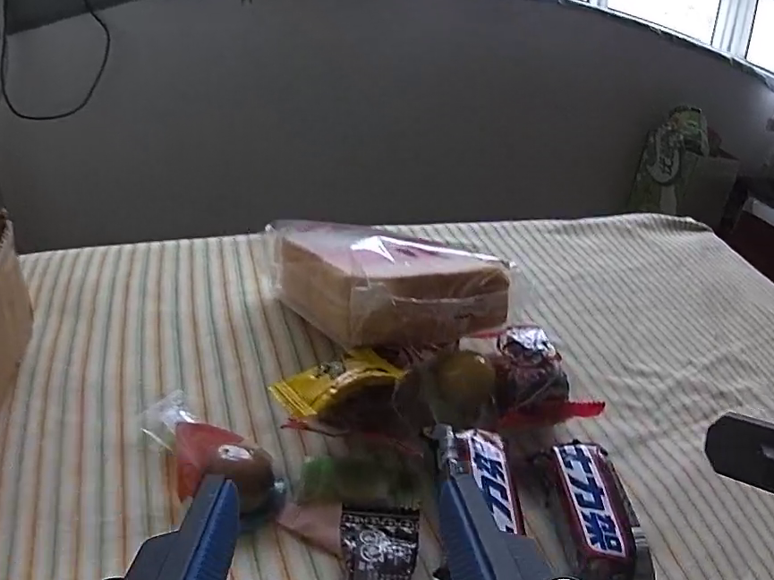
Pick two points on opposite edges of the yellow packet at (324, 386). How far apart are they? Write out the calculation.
Real size ≈ 4.5 cm
Edge pixels: (282, 405), (386, 360)
Size in pixels = √((386 - 282)² + (405 - 360)²) = 113 px
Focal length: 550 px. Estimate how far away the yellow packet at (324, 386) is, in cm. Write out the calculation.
Distance = focal length · real size / size in pixels = 550 · 4.5 / 113 = 21.9 cm
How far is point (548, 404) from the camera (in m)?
0.23
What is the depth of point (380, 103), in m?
0.70
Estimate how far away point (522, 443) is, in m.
0.24
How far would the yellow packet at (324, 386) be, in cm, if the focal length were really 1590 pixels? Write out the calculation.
Distance = focal length · real size / size in pixels = 1590 · 4.5 / 113 = 63.3 cm
